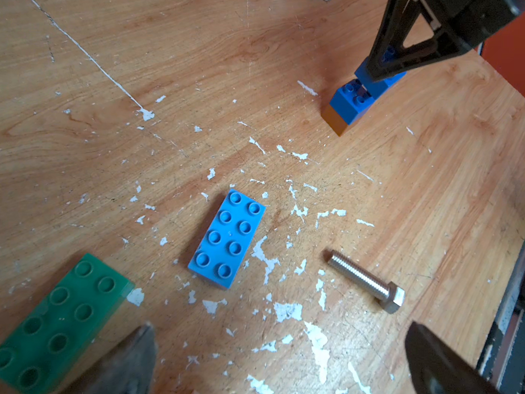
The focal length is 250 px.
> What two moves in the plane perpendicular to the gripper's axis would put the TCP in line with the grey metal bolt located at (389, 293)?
Right by 9.1 cm, then down by 7.3 cm
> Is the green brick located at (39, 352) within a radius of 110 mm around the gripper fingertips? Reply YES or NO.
NO
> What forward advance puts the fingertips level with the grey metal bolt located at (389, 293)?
8.6 cm
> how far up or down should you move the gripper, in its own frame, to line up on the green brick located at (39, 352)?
Down by 4.2 cm
